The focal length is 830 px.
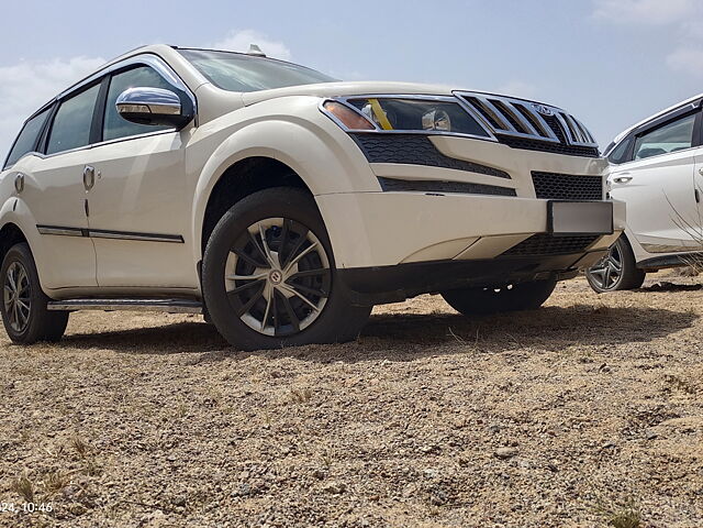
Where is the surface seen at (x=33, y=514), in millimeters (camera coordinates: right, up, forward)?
(-828, -650, 2162)

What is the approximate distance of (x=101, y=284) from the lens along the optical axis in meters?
5.24

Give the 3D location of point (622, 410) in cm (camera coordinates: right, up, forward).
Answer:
(87, -47, 266)

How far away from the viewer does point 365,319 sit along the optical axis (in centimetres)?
404

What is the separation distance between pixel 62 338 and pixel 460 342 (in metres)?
3.82

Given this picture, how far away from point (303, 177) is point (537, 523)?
7.46 feet

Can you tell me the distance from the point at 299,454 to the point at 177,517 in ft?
1.50

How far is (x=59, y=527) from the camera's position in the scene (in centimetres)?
210

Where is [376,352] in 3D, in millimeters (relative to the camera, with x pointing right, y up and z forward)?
(114, -406, 3818)

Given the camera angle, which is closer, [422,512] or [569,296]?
[422,512]

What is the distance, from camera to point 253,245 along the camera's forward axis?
4.15m

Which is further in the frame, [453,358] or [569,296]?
[569,296]

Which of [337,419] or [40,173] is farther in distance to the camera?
[40,173]

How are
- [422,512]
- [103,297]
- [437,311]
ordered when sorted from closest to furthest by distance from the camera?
[422,512], [103,297], [437,311]

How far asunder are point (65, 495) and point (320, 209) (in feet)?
6.35

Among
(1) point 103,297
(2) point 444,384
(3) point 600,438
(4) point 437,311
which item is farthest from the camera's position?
(4) point 437,311

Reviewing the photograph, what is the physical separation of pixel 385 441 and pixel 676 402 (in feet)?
3.25

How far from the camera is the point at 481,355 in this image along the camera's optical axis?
3564 millimetres

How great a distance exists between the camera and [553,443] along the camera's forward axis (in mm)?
2434

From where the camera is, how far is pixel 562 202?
4152 millimetres

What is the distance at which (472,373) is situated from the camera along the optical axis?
3.24m

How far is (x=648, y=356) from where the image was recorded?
350 centimetres

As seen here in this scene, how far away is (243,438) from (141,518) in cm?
57
